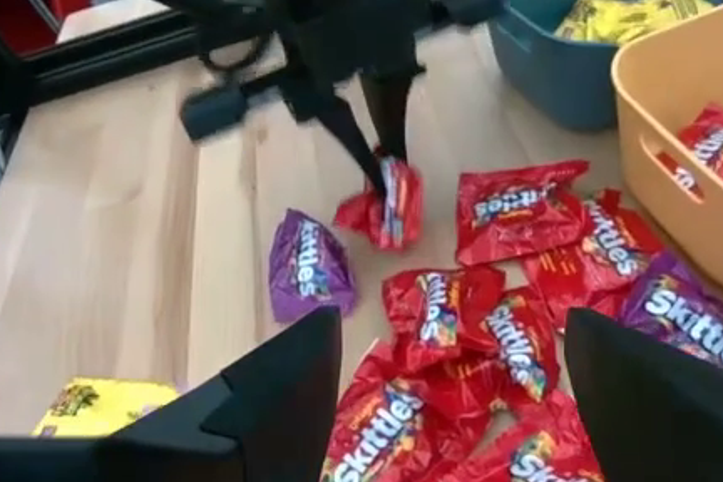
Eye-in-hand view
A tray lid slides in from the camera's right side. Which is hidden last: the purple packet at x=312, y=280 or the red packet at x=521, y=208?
The purple packet.
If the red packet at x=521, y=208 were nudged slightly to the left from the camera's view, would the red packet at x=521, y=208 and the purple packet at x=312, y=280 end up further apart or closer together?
Closer together.
